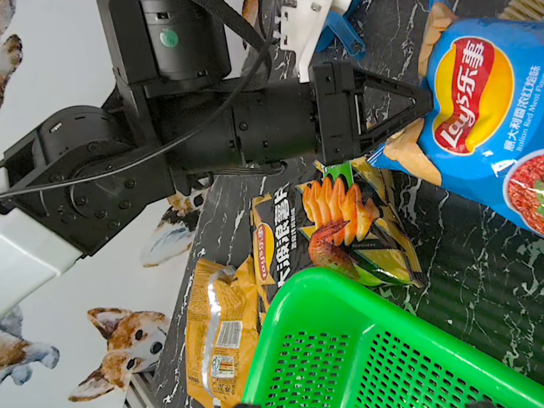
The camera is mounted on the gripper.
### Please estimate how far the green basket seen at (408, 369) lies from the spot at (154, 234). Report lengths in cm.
53.1

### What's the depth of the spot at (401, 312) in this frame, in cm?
28.5

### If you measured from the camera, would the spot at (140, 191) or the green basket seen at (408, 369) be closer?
spot at (140, 191)

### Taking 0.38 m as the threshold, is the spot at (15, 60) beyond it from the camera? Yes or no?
Yes

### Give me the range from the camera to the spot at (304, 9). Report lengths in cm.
33.6

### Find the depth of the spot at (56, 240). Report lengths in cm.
31.5

